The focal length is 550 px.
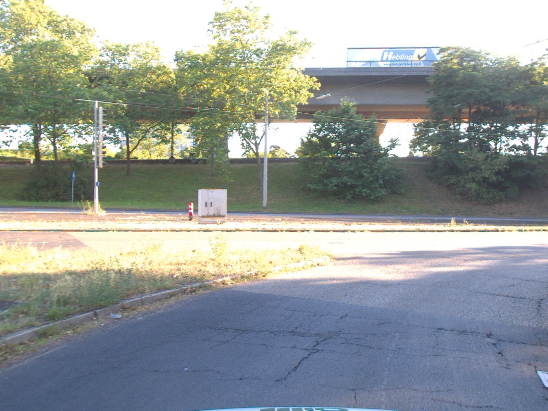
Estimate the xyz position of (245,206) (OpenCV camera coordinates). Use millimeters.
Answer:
(-2504, 114, 49075)

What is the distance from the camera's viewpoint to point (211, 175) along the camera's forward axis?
58644mm

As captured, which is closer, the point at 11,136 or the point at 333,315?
the point at 333,315

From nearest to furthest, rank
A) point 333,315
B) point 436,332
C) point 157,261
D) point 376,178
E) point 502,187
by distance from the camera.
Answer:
point 436,332
point 333,315
point 157,261
point 376,178
point 502,187

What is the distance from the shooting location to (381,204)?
52.0 m

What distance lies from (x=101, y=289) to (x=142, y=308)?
68 centimetres

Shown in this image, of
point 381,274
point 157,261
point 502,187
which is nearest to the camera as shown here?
point 157,261

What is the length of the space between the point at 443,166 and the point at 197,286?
166 feet

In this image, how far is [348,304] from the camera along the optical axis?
8.39m

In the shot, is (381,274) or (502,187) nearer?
(381,274)

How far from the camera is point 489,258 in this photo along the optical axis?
16126 mm

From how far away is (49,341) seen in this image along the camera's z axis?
5669 mm

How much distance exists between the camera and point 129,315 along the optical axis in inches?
279

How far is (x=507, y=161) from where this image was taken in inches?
2089

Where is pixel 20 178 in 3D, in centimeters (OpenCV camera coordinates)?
(-2578, -261, 5627)

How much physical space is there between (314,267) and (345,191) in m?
40.8

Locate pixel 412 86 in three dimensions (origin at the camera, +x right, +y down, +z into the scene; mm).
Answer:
(16568, -13575, 66045)

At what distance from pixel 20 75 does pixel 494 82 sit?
142 ft

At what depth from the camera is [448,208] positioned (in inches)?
2054

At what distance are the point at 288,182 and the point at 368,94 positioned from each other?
17339 mm

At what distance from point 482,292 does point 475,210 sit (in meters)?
45.1

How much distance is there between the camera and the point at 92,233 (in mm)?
19152
